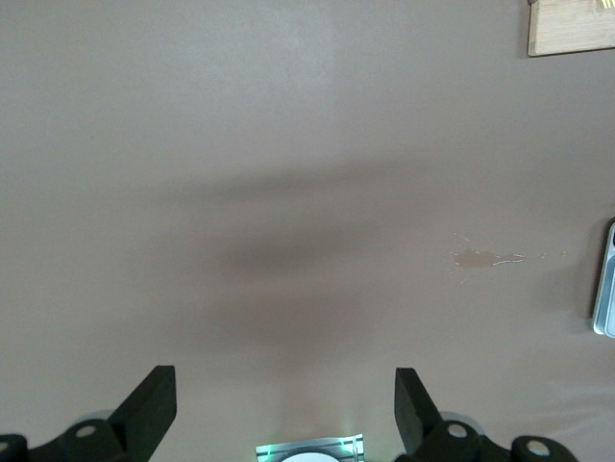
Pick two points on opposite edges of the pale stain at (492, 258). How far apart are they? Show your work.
Physical size ≈ 11.5 cm
Endpoints: (454, 258), (525, 258)
Size in pixels = 525 − 454 = 71 px
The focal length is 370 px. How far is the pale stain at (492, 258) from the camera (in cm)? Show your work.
Depth = focal length × physical size ÷ size in pixels = 370 × 11.5 ÷ 71 = 59.9 cm
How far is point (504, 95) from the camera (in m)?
0.496
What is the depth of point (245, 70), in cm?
46.3
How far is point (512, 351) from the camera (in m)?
0.637
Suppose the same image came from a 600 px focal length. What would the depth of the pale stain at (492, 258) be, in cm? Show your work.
Depth = focal length × physical size ÷ size in pixels = 600 × 11.5 ÷ 71 = 97.2 cm
